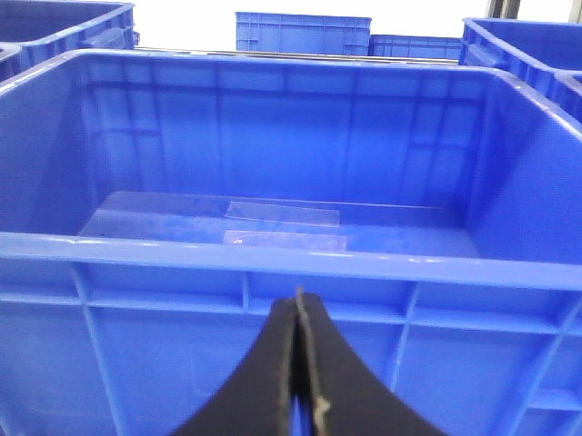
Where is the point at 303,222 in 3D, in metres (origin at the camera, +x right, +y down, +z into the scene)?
(0.016, 0.017, 0.486)

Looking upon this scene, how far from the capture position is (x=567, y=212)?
0.308 m

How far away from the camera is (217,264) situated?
17.4 cm

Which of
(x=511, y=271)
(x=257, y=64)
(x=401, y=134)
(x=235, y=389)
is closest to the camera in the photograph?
(x=235, y=389)

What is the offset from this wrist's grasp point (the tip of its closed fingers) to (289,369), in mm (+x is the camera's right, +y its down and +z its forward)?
(-3, -3, -35)

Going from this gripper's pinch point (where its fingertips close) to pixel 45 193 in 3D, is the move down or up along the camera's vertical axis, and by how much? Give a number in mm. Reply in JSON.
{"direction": "up", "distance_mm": 44}

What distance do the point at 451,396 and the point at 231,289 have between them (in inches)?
4.90

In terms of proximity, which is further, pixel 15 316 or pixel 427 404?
pixel 427 404

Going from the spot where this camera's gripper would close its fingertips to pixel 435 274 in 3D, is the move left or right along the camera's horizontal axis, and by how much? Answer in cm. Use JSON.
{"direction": "right", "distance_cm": 5.3}

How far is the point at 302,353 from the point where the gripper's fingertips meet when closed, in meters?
0.026

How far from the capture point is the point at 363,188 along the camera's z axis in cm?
50.8

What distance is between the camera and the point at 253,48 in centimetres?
144.8

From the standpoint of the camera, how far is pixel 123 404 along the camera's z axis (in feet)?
0.758

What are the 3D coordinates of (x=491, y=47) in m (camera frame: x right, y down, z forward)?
(0.267, -0.210, 0.593)

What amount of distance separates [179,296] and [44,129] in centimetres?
27.6

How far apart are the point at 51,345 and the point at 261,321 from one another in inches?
3.94

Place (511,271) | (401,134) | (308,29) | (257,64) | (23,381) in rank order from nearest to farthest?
(511,271) → (23,381) → (257,64) → (401,134) → (308,29)

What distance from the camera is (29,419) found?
9.61 inches

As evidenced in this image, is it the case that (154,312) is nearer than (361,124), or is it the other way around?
(154,312)

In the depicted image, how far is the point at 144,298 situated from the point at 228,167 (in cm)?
32.1

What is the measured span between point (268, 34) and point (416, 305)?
137.6 cm

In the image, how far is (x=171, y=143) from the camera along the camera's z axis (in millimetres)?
489

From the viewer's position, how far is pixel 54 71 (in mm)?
399

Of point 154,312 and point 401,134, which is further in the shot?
point 401,134

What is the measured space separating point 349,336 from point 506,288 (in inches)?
2.67

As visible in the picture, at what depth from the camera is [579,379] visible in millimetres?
213

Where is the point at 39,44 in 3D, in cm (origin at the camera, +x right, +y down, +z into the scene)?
(-26.1, -17.2, 47.5)
